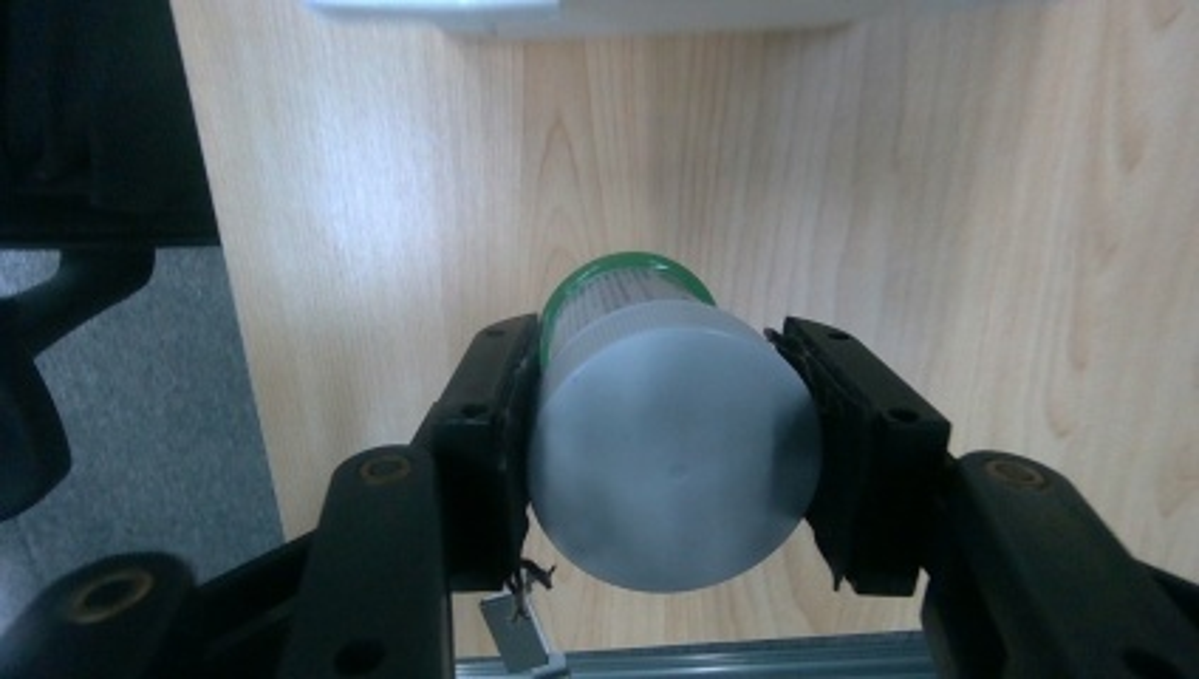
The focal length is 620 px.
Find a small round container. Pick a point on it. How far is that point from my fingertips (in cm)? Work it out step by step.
Where the fingertips would meet: pixel (647, 375), depth ≈ 11.2 cm
Small round container: pixel (677, 448), depth ≈ 7.8 cm
Forward = object depth − fingertip depth = 7.8 − 11.2 = -3.4 cm
Right of the fingertips ≈ 0.1 cm
Down from the fingertips ≈ 0.7 cm
Distance = √(forward² + right² + down²) = √((-3.4)² + 0.1² + 0.7²) = 3.5 cm
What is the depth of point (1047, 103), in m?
0.229
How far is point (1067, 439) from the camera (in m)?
0.279
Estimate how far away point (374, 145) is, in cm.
22.0
